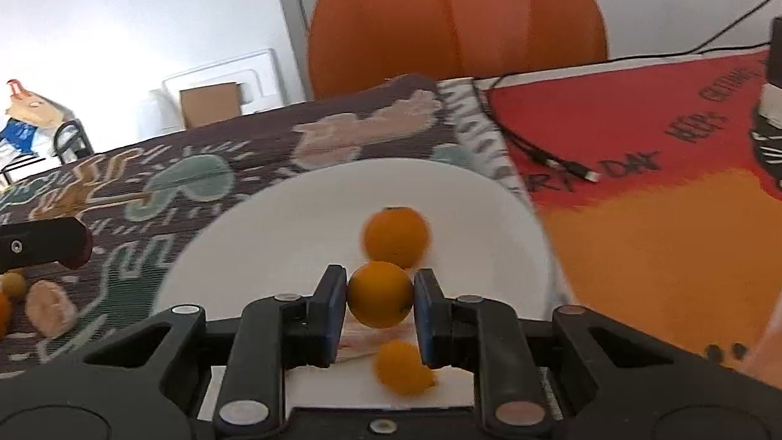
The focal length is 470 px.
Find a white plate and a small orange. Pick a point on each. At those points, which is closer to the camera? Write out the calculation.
White plate: pixel (276, 228), depth ≈ 29.8 cm
Small orange: pixel (380, 294), depth ≈ 12.2 cm
Compare the depths: 12.2 < 29.8
Closer to the camera: small orange
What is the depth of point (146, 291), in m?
0.292
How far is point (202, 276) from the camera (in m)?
0.258
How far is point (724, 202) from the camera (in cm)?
27.1
